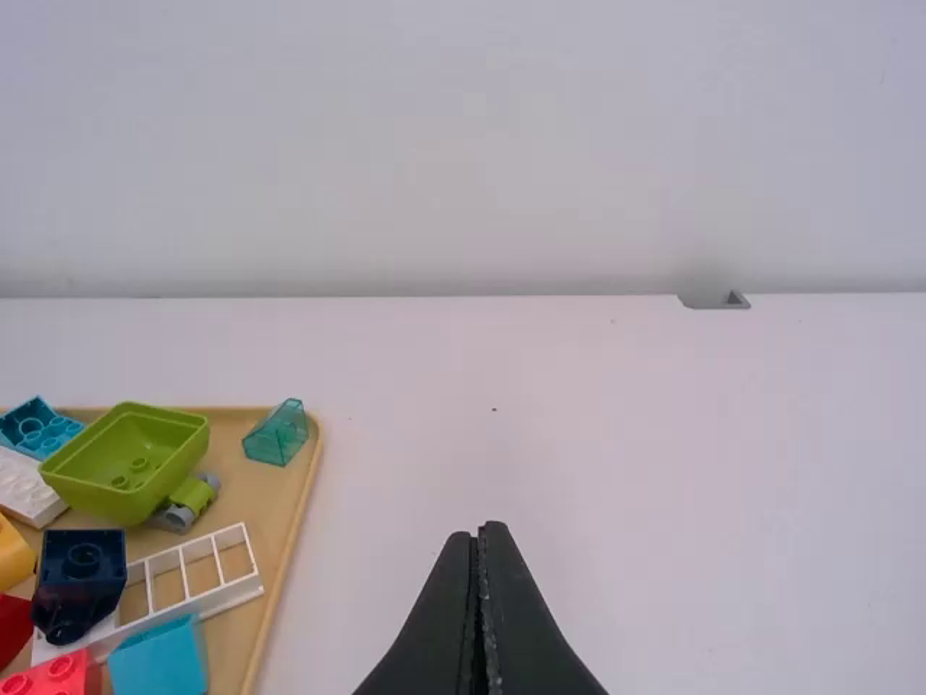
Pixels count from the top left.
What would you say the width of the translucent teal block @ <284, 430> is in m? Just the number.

0.030

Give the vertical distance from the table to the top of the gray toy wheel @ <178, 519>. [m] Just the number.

0.022

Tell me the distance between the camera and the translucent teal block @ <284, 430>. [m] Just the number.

0.372

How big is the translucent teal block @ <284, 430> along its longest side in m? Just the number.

0.044

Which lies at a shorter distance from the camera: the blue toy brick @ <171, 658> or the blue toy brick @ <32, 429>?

blue toy brick @ <171, 658>

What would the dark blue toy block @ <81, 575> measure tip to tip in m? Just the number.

0.046

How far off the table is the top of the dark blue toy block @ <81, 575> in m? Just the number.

0.056

